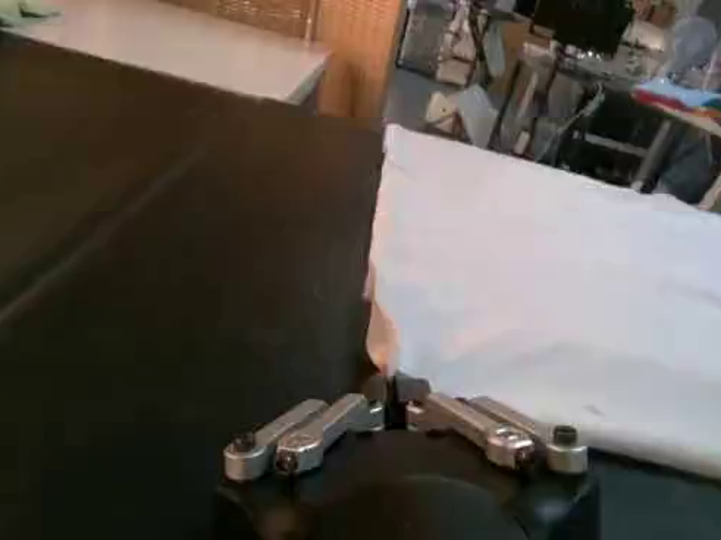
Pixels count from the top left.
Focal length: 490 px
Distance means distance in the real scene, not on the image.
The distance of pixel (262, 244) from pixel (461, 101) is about 3.174 meters.
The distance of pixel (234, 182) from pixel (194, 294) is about 0.149 meters.
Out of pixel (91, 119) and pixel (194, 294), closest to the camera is pixel (194, 294).
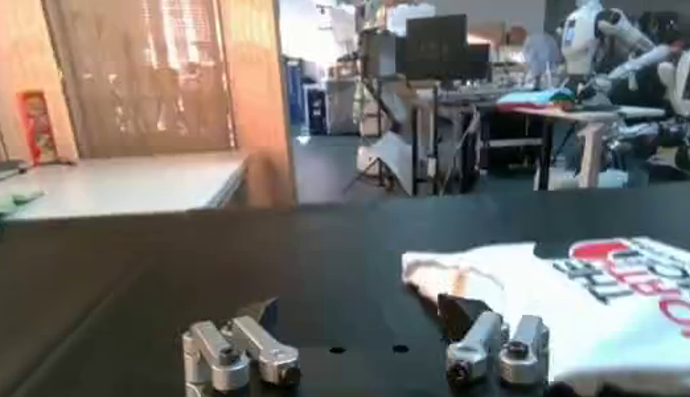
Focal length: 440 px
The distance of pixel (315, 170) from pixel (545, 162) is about 2.508 meters.
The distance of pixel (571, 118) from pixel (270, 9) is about 1.274 meters.
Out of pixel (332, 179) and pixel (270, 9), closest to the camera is pixel (270, 9).
